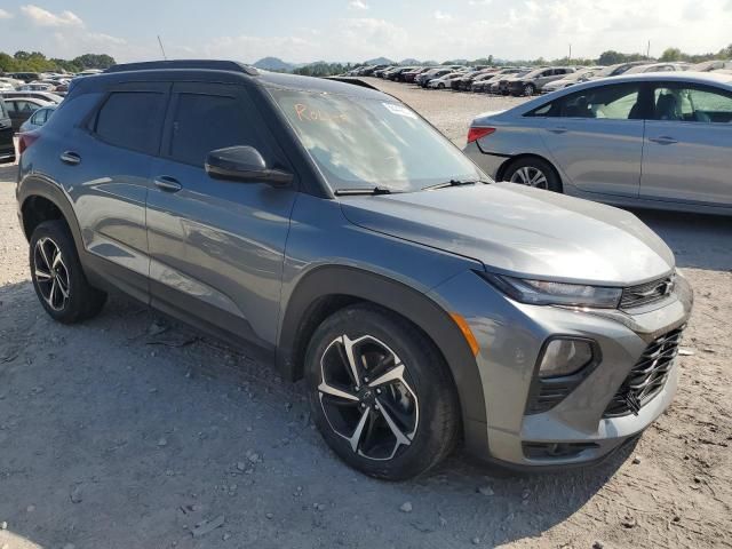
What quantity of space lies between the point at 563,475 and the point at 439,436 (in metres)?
0.75

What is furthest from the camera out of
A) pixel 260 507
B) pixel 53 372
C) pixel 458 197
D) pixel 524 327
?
pixel 53 372

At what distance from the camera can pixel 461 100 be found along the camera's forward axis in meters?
35.0

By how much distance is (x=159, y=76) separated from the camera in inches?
146

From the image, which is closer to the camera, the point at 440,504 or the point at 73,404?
the point at 440,504

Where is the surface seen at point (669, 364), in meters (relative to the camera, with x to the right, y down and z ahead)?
(1.35, 0.40, 2.71)

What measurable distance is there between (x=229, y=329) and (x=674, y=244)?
197 inches

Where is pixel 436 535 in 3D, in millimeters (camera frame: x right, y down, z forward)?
(283, 1050, 2451)

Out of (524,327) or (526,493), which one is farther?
(526,493)

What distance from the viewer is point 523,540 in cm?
243

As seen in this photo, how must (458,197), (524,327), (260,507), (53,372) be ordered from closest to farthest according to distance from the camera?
(524,327) < (260,507) < (458,197) < (53,372)

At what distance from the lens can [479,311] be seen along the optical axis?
7.45 ft

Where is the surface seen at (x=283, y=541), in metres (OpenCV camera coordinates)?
(-0.33, 1.06, 2.41)

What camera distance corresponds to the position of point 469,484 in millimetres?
2766

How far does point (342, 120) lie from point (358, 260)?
1086 millimetres

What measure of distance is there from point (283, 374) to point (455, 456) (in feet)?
3.07

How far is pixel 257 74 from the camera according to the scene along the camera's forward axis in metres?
3.33

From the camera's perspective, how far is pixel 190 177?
130 inches

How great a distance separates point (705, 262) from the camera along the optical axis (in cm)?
573

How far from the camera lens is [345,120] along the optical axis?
11.0 feet

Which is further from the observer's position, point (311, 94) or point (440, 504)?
point (311, 94)

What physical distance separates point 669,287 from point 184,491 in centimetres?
231

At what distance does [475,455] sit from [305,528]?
75 cm
